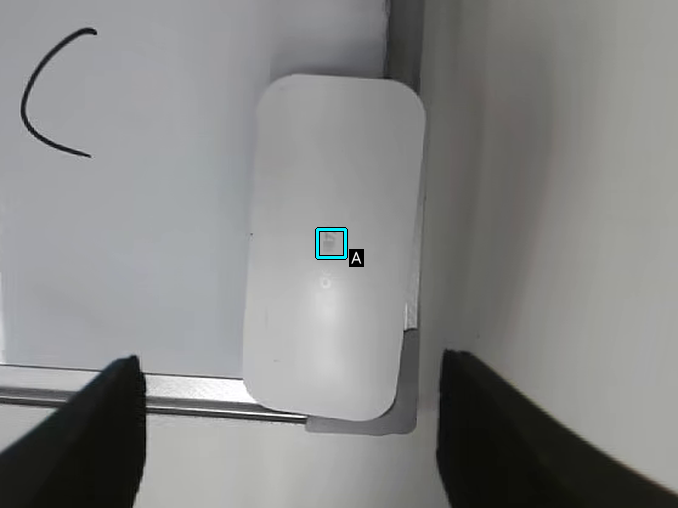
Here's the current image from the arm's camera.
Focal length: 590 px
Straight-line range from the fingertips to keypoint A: 0.12 m.
